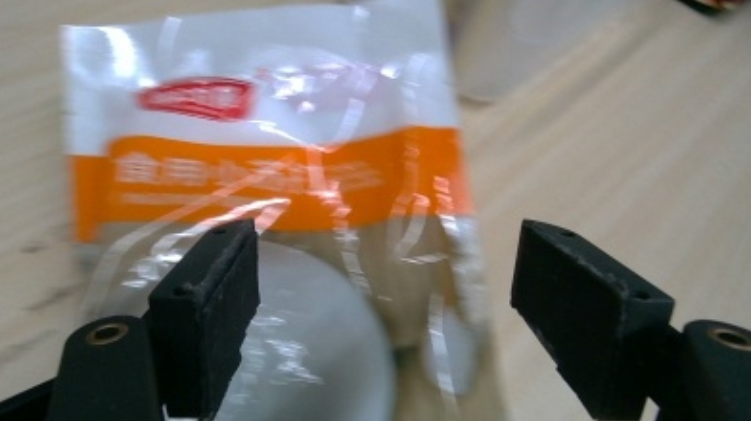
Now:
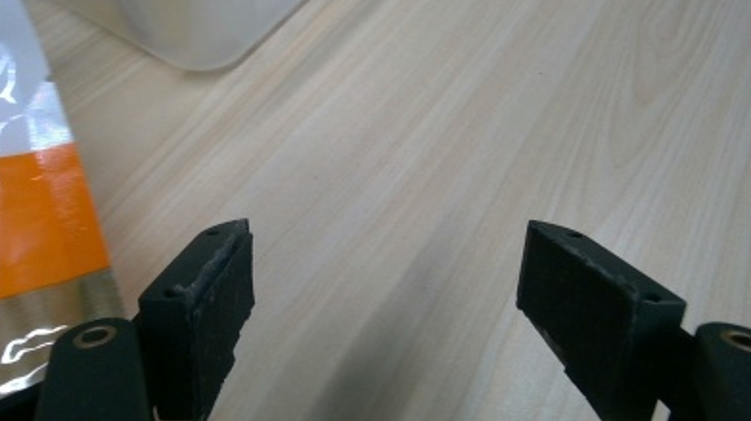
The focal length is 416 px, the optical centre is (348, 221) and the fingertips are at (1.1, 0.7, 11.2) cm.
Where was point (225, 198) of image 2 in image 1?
[490, 195]
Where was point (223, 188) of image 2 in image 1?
[490, 187]
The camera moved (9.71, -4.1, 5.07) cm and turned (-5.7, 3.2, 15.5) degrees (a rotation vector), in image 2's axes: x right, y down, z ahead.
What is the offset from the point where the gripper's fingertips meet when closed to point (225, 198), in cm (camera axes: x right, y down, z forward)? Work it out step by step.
Same point in image 1: (490, 195)
Lens distortion: small
Without the rotation = (490, 195) rotated by (5.7, -3.2, -15.5) degrees = (449, 120)
Parallax in x = 449 − 225 = 224 px
Pixels from centre = 449 − 348 = 101 px
Depth = (focal length × move right − pixels from centre × move ahead) ÷ parallax = (416 × 9.71 − 101 × 5.07) ÷ 224 = (4039.36 − 512.07) ÷ 224 = 3527.29 ÷ 224 = 15.7 cm
Right of the camera = (x − centre x) × depth ÷ focal length = (225 − 348) × 15.7 ÷ 416 = -4.6 cm
Down from the camera = (y − centre y) × depth ÷ focal length = (198 − 221) × 15.7 ÷ 416 = -0.9 cm
Offset = (right, down, depth) − fingertips = (-4.6, -0.9, 15.7) − (1.1, 0.7, 11.2) = (-5.7, -1.6, 4.5) cm
Would closing now pinch that exact spot? no
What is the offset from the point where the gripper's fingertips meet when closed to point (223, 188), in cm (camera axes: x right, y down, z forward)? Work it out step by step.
Same point in image 1: (490, 187)
Lens distortion: small
Without the rotation = (490, 187) rotated by (5.7, -3.2, -15.5) degrees = (447, 112)
Parallax in x = 447 − 223 = 224 px
Pixels from centre = 447 − 348 = 99 px
Depth = (focal length × move right − pixels from centre × move ahead) ÷ parallax = (416 × 9.71 − 99 × 5.07) ÷ 224 = (4039.36 − 501.93) ÷ 224 = 3537.43 ÷ 224 = 15.8 cm
Right of the camera = (x − centre x) × depth ÷ focal length = (223 − 348) × 15.8 ÷ 416 = -4.7 cm
Down from the camera = (y − centre y) × depth ÷ focal length = (188 − 221) × 15.8 ÷ 416 = -1.3 cm
Offset = (right, down, depth) − fingertips = (-4.7, -1.3, 15.8) − (1.1, 0.7, 11.2) = (-5.8, -2.0, 4.6) cm
Would closing now pinch that exact spot? no
